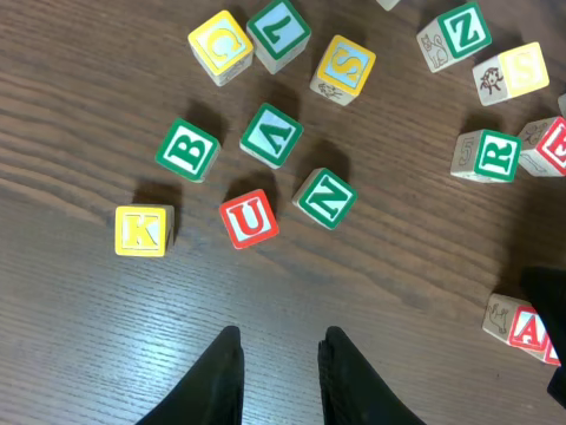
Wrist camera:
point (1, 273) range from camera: 10.0 inches
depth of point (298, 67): 10.5 inches
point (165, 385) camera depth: 10.7 inches
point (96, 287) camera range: 10.3 inches
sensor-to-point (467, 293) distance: 11.4 inches
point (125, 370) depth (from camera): 10.5 inches
